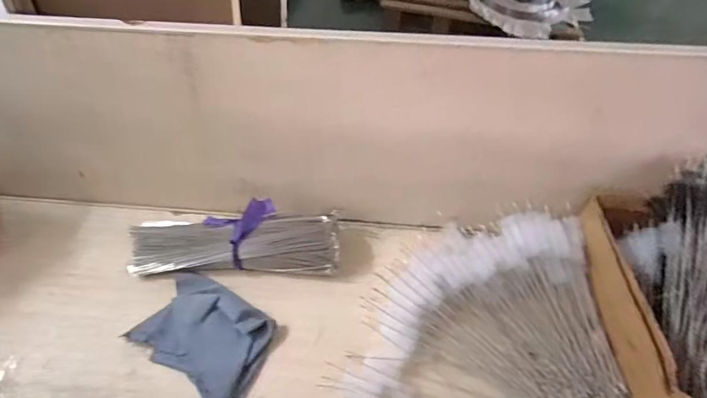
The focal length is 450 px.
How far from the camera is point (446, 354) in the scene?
19.84 inches

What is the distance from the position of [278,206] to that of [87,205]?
28.1 cm

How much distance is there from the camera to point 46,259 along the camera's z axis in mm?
566

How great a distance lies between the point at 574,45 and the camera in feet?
1.555

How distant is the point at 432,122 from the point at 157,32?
0.327 metres

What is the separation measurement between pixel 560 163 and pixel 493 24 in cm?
221.4

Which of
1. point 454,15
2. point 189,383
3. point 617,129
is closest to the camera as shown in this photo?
point 189,383

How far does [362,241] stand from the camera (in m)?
0.620

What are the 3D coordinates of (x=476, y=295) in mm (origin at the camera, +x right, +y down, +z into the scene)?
(144, 114, 537)

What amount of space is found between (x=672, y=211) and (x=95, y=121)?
71.9 cm

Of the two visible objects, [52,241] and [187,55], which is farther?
[52,241]

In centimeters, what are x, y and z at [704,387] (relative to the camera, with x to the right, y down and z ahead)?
(35.0, 18.8, 46.7)

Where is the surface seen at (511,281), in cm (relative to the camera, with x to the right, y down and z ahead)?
(18.9, 9.9, 54.8)

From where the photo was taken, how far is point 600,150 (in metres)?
0.555

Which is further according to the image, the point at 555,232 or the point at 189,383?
the point at 555,232

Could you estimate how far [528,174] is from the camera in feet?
1.959

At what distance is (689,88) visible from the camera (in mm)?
497

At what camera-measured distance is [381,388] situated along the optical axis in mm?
465

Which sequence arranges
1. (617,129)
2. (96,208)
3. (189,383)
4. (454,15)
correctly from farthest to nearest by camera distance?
1. (454,15)
2. (96,208)
3. (617,129)
4. (189,383)

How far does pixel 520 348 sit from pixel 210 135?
17.41 inches

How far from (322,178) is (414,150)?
4.95 inches

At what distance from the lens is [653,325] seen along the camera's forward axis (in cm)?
46.0

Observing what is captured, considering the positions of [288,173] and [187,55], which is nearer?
[187,55]
